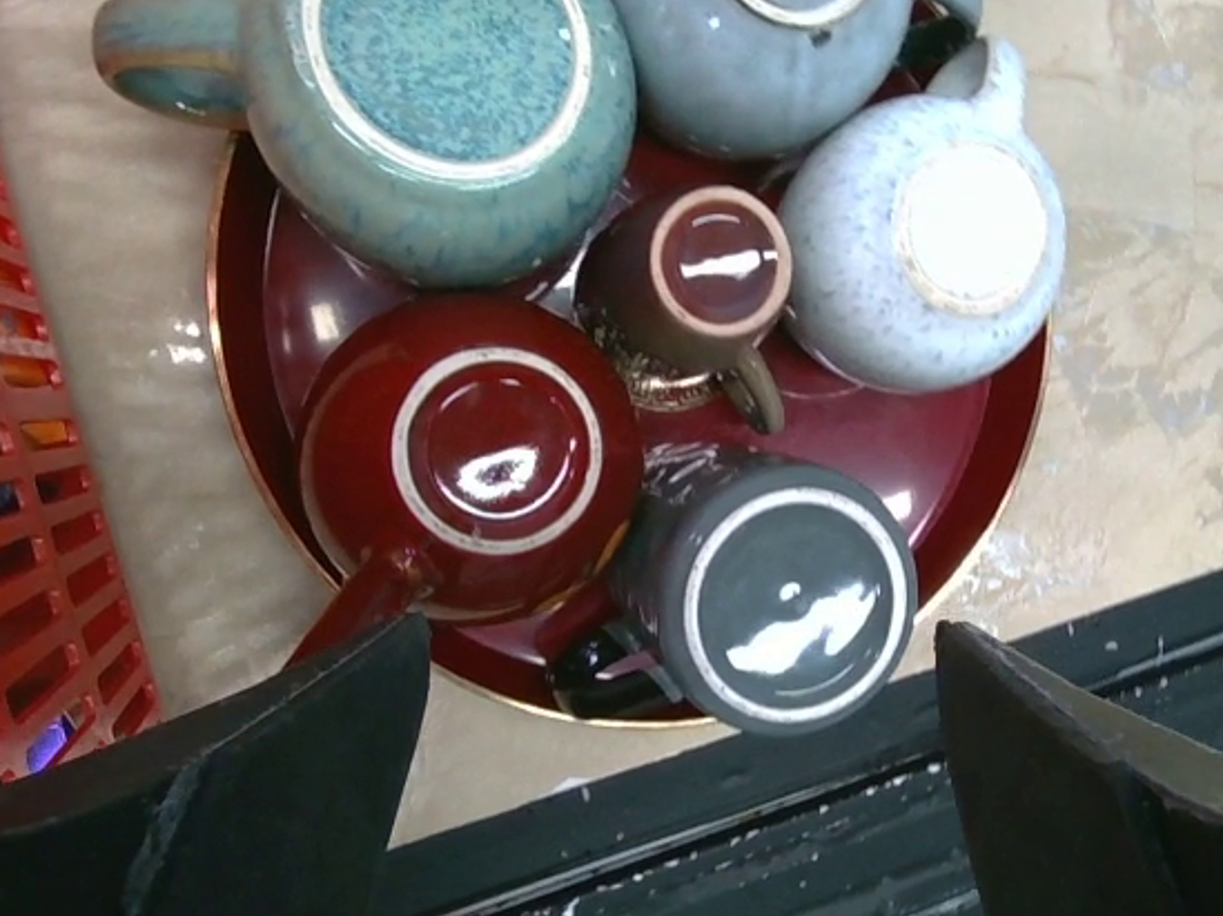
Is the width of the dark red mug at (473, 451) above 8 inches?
No.

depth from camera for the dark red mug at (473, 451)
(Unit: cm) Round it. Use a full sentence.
From the viewpoint of this photo, the dark red mug at (473, 451) is 23 centimeters away.

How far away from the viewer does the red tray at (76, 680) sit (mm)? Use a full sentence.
In camera coordinates, the red tray at (76, 680) has a depth of 226 millimeters.

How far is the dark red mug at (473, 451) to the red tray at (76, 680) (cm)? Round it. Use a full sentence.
Measured in 3D, the distance from the dark red mug at (473, 451) to the red tray at (76, 680) is 12 centimeters.

